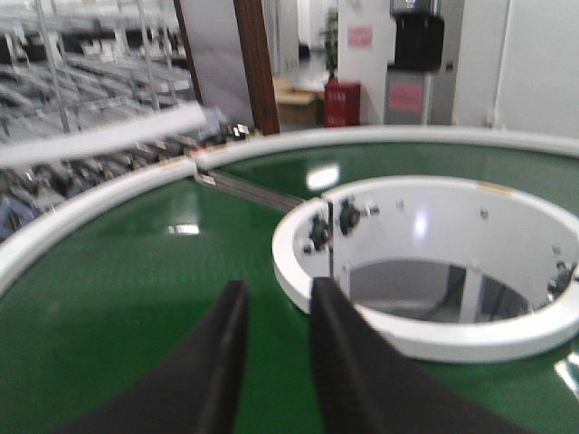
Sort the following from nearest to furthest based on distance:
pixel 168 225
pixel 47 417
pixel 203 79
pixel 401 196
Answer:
pixel 47 417, pixel 168 225, pixel 401 196, pixel 203 79

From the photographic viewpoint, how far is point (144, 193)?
4.074 feet

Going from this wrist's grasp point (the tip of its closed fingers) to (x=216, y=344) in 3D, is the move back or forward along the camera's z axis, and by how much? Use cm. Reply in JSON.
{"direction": "back", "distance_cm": 3.8}

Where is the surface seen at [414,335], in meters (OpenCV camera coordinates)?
(0.186, 0.189, 0.610)

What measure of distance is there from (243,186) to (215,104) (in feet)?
3.479

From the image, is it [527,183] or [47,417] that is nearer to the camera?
[47,417]

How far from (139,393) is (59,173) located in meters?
1.702

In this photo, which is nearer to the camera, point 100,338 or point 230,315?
point 230,315

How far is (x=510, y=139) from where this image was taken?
4.897 feet

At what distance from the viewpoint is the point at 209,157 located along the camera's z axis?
142.5 centimetres

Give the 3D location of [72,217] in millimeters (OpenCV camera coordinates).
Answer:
(-475, 47, 1041)

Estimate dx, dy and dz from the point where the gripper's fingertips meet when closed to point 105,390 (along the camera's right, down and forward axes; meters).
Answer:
(-0.228, 0.225, 0.475)

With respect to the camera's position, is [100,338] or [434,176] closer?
[100,338]

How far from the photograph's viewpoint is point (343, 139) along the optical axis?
1.624 meters

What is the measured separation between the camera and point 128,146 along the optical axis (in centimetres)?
172.4

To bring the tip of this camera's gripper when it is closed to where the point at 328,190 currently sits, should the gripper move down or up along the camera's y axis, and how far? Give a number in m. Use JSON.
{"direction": "up", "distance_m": 0.049}

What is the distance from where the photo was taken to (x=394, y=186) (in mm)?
1131

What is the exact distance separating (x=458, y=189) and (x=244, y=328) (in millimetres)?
1063

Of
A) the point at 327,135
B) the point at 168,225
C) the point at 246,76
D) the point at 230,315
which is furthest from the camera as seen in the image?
the point at 246,76

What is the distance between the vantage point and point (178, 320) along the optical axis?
0.722 m

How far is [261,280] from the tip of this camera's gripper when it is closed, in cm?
70.3

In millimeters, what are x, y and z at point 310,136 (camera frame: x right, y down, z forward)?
(118, -218, 1610)

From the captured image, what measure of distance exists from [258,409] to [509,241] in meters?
0.741

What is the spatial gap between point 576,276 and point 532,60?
3.179 meters

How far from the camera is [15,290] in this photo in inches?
32.01

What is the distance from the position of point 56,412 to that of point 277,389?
0.278 m

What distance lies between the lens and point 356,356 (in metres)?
0.079
